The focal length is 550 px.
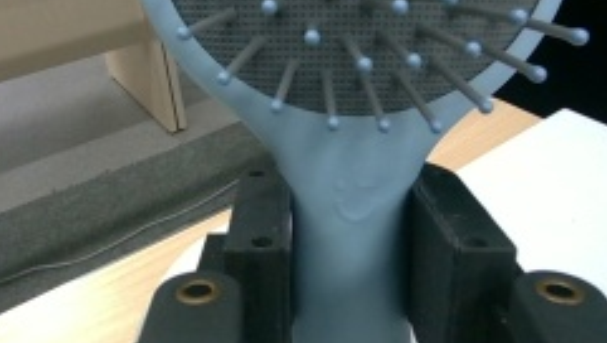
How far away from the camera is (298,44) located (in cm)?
8.3

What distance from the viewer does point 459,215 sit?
0.277 ft

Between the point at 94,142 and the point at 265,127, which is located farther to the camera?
the point at 94,142

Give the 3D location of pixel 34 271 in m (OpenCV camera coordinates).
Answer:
(-0.661, 0.244, 1.334)

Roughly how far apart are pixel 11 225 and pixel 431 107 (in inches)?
63.41

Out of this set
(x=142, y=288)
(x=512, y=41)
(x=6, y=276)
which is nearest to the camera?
(x=512, y=41)

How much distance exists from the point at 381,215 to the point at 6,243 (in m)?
1.552

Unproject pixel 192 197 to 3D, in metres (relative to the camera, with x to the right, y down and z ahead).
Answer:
(-0.314, 0.075, 1.551)

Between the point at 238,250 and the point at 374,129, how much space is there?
0.029 metres

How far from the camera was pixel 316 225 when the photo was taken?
0.300 ft

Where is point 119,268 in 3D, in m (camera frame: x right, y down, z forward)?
(-0.138, 0.073, 0.411)

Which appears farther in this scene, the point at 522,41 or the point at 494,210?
the point at 494,210

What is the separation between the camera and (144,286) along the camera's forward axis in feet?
1.295

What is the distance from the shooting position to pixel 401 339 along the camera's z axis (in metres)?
0.097

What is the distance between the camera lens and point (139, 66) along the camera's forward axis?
179.7cm

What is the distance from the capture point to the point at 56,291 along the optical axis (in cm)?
39.4

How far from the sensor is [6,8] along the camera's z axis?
1.358 metres

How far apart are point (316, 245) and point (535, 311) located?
1.44 inches

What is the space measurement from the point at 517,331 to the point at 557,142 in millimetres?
468

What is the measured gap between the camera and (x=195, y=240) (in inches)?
17.04

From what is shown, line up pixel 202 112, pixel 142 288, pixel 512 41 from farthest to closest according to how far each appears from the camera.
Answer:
pixel 202 112, pixel 142 288, pixel 512 41

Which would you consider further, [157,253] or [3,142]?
[3,142]

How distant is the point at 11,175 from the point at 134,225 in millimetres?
492
